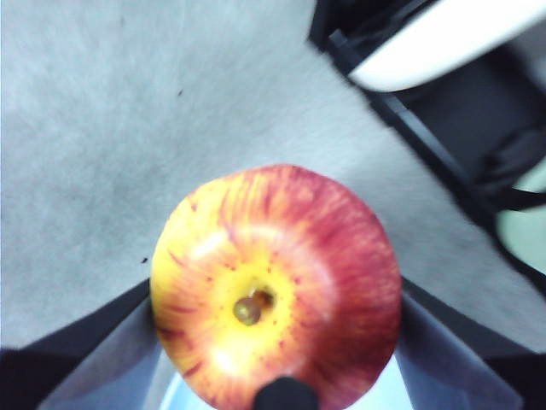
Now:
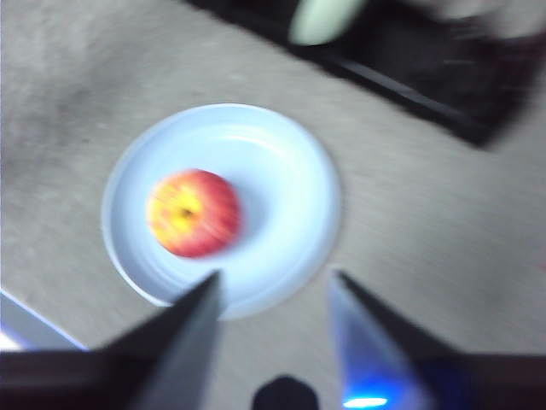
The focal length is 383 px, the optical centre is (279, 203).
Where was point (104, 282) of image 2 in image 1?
out of view
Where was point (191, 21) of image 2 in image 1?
[341, 95]
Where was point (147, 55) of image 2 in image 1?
[266, 132]
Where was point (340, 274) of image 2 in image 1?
on the gripper
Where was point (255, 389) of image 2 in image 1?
out of view
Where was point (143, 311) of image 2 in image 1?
out of view
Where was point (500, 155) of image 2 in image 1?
out of view
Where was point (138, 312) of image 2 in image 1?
out of view
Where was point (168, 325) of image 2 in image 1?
on the gripper
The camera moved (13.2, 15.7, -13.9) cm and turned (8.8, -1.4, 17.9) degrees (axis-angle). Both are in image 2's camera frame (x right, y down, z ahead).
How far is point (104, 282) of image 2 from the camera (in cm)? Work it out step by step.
In image 1: out of view, so can't triangulate
Depth ≈ 33.7 cm
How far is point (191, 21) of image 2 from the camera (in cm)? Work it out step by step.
In image 1: (341, 95)
Lens distortion: small
With the camera's turn undone = (341, 95) rotated by (-8.8, 1.4, -17.9) degrees = (322, 141)
Shift in x = 322 - 191 = 131 px
Pixels from centre = 322 - 279 = 43 px
Depth = (focal length · move right - pixels from centre · move ahead) / shift = (383 · 13.2 - 43 · (-13.9)) / 131 = (5055.6 - (-597.7)) / 131 = 5653.3 / 131 = 43.2 cm
